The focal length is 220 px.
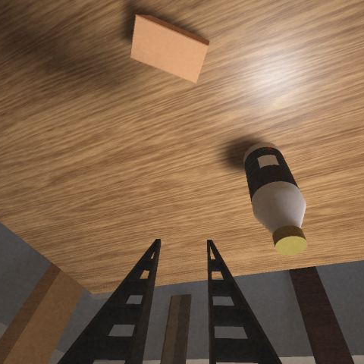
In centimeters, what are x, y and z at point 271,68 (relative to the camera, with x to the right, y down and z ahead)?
(11.0, -13.9, 25.6)

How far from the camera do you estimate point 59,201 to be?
1.470 ft

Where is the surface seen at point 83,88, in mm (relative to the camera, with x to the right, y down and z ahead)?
(-133, -128, 303)

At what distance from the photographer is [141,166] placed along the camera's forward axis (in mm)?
370

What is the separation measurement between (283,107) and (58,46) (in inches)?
11.64

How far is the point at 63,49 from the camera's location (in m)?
0.278

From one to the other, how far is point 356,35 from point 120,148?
1.106ft

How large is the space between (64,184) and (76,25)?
263mm

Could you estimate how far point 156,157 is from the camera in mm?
355

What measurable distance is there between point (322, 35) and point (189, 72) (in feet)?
0.517

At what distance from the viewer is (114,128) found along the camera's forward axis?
1.096 ft

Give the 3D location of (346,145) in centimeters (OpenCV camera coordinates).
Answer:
(24.1, -5.4, 30.0)

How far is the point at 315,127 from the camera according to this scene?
11.43 inches

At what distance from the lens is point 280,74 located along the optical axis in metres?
0.258

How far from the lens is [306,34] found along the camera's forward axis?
9.09 inches

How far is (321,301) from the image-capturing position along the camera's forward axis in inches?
52.70
